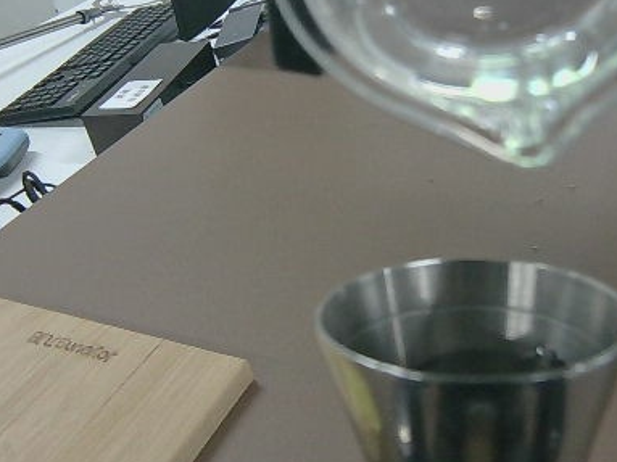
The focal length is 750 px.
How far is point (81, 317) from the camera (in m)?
0.53
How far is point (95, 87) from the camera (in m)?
1.09
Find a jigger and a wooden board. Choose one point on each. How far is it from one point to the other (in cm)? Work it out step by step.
Jigger: pixel (445, 435), depth ≈ 9.6 cm
Wooden board: pixel (47, 429), depth ≈ 41.9 cm
Gap across the image ≈ 23.6 cm
Depth gap = 41.9 - 9.6 = 32.3 cm
Total distance = √(gap across the image² + depth gap²) = √(23.6² + 32.3²) = 40.0 cm
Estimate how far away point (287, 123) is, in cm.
74.9
